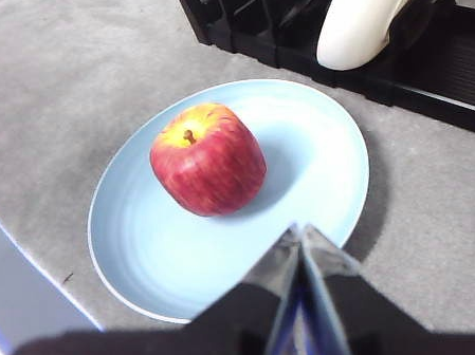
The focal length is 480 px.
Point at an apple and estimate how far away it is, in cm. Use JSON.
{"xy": [206, 161], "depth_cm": 29.2}
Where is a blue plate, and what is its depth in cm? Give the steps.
Location: (167, 259)
Edges: (92, 256), (357, 126)
Span in the image = sqrt((357 - 92)^2 + (256 - 126)^2) = 295 px
Physical span ≈ 20.0 cm
Depth = focal length * physical span / span in the image = 480 * 20.0 / 295 = 32.5 cm
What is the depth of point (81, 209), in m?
0.38
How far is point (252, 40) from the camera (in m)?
0.44
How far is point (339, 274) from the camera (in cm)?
10.1
